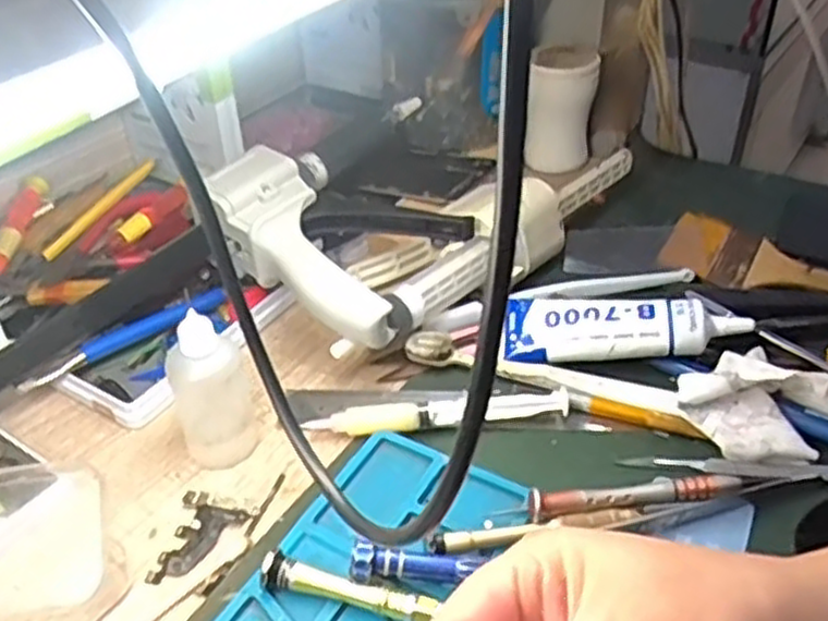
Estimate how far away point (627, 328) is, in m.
0.429
